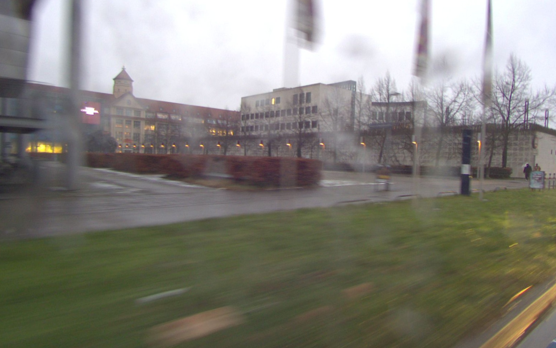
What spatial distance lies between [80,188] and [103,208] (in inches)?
174

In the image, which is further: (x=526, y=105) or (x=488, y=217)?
(x=526, y=105)

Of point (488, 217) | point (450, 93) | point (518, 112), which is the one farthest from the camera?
point (450, 93)

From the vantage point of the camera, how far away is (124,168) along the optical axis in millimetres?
25234

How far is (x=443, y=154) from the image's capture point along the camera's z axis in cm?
5005

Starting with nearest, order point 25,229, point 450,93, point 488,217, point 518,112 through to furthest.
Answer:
1. point 25,229
2. point 488,217
3. point 518,112
4. point 450,93

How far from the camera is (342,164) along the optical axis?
5170 cm

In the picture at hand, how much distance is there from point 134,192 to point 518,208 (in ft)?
40.0

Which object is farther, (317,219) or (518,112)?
(518,112)

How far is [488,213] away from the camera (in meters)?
9.65

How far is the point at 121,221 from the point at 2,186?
902 cm

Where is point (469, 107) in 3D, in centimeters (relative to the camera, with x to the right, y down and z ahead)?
(2031, -683, 3797)

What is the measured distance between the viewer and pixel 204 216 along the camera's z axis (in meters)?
7.64

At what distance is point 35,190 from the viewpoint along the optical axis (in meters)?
11.9

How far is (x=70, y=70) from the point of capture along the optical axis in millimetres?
12195

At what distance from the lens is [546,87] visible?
3497 centimetres

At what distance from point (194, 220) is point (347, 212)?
13.2 ft

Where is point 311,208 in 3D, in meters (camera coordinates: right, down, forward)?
(0.88, 0.88, 9.47)

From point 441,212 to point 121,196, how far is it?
936 centimetres

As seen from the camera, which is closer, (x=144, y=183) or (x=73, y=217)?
(x=73, y=217)

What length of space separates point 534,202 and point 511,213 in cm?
362

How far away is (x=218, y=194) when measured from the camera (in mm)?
12541

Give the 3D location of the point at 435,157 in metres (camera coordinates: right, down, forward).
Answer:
(22.43, -2.31, 50.94)
